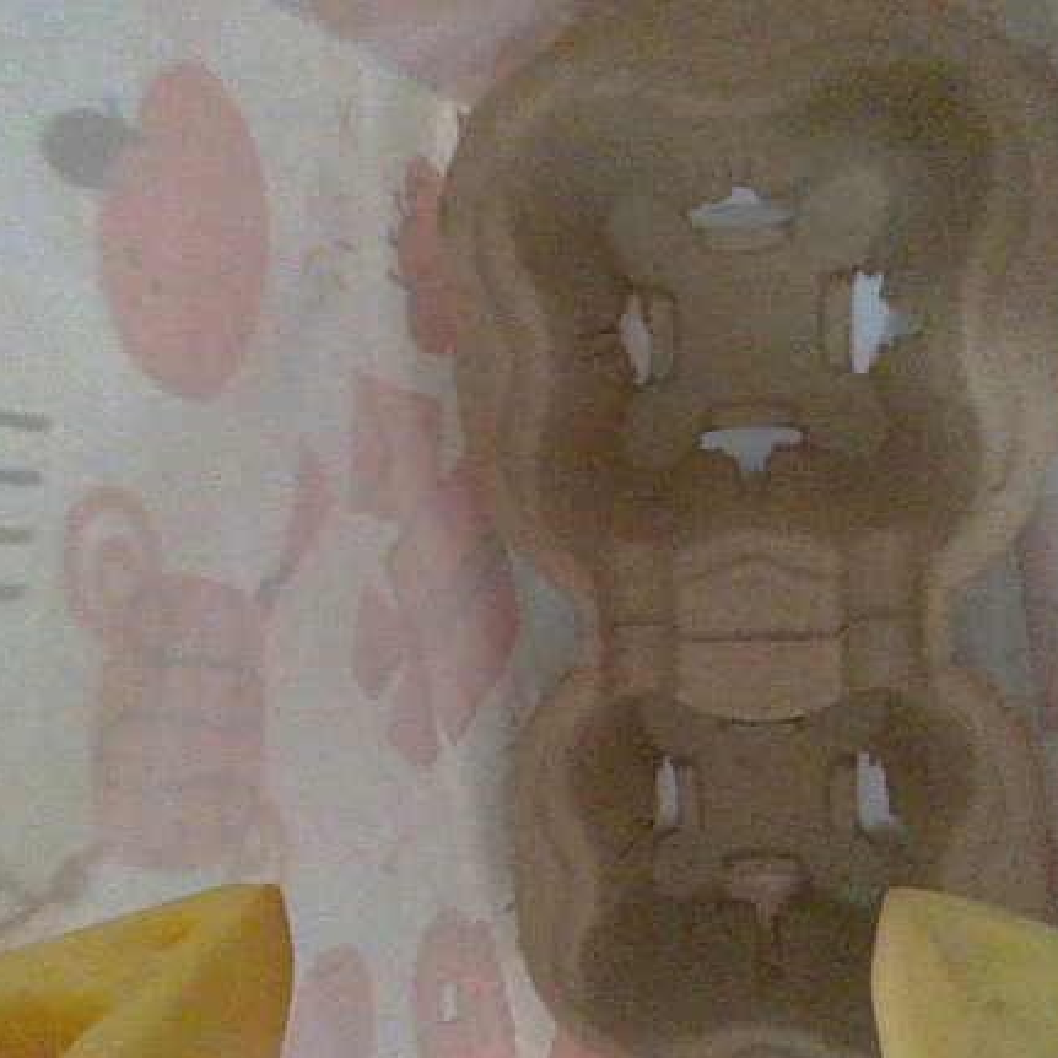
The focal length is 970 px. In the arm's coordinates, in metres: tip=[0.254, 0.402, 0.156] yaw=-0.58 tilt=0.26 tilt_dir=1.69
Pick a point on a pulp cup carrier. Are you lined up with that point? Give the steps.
Pulp cup carrier: pixel (774, 614)
Going straight down, the gripper lands at: (669, 628)
Gap right in the picture ≈ 0.020 m
Gap up in the picture ≈ 0.005 m
Picture right, in the arm's axes = (cos(yaw), sin(yaw)) = (cos(-0.58), sin(-0.58)) = (0.836, -0.548)
Picture up, in the arm's axes = (-sin(yaw), cos(yaw)) = (0.548, 0.836)
Move = gap right * picture right + gap up * picture up = 0.020 * (0.836, -0.548) + 0.005 * (0.548, 0.836) = (0.019, -0.007) m
New position = tip + move = (0.254, 0.402) + (0.019, -0.007) = (0.273, 0.395) m
Distance to move = sqrt(0.019^2 + (-0.007)^2) = 0.02025 m
Lined up (within 0.02 m)? 0.02025 >= 0.02, so no
